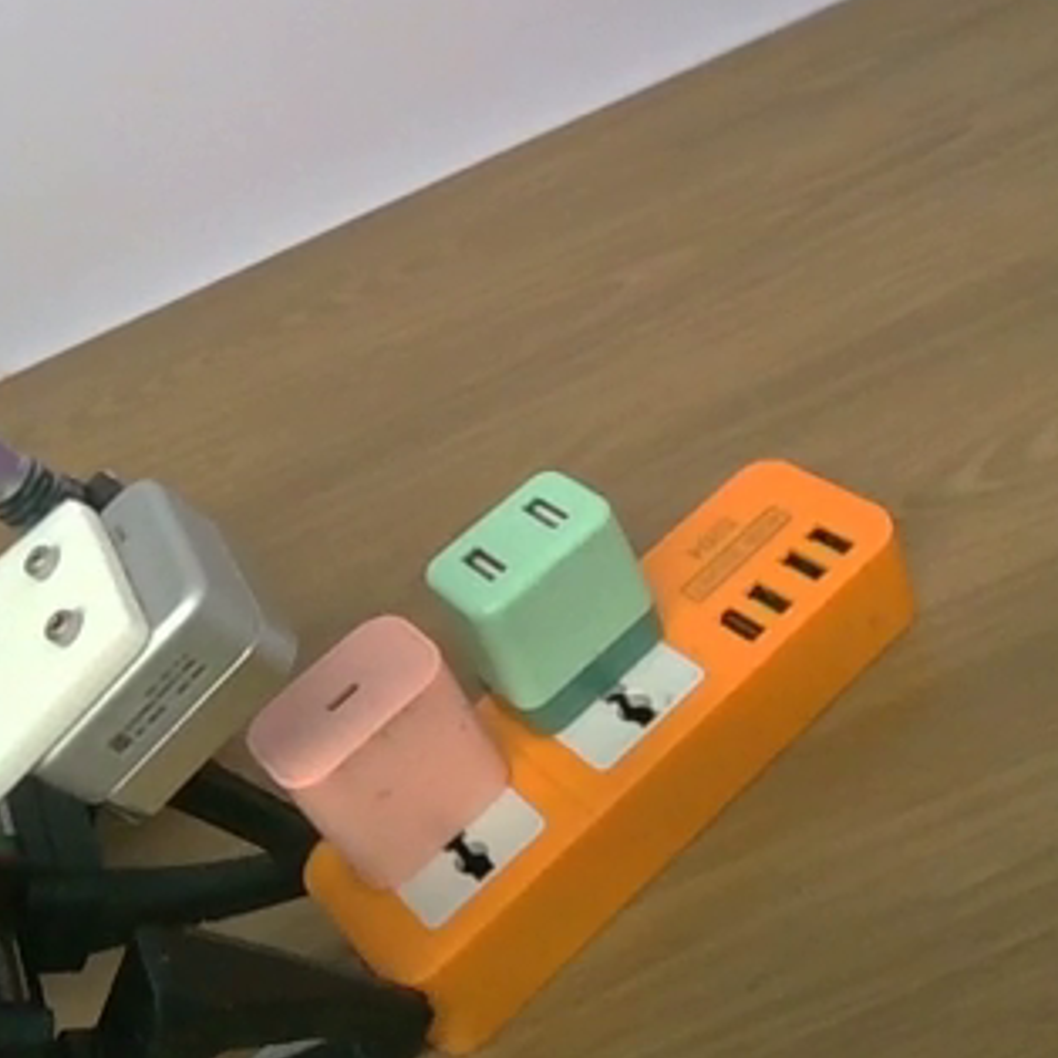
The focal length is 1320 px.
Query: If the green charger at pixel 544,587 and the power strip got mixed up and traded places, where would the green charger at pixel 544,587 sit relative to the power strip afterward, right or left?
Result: right
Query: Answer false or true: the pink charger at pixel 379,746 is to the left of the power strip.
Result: true
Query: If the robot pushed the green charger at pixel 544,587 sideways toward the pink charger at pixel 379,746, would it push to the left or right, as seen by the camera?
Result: left
